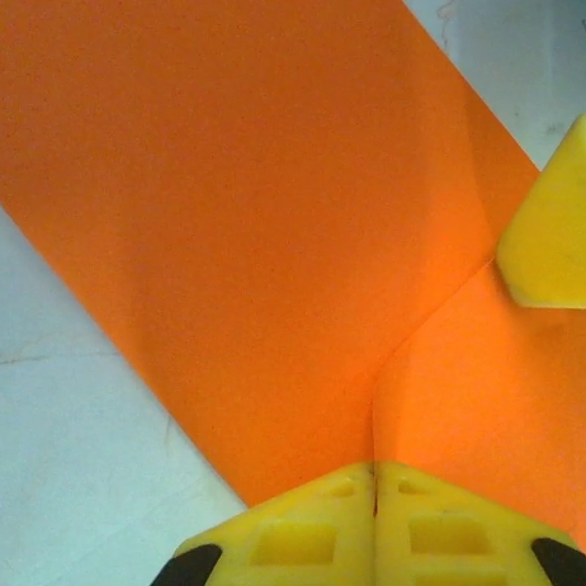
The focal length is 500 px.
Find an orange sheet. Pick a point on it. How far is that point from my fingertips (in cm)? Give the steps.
Where the fingertips would meet: at (376, 489), depth ≈ 9.4 cm
Orange sheet: at (264, 187), depth ≈ 10.3 cm
Ahead = object depth - fingertip depth = 10.3 - 9.4 = 0.9 cm
Right of the fingertips ≈ -2.3 cm
Down from the fingertips ≈ -5.9 cm
Total distance = √(ahead² + right² + down²) = √(0.9² + (-2.3)² + (-5.9)²) = 6.4 cm
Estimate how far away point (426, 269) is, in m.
0.110
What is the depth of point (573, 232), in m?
0.086
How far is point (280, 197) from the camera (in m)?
0.104
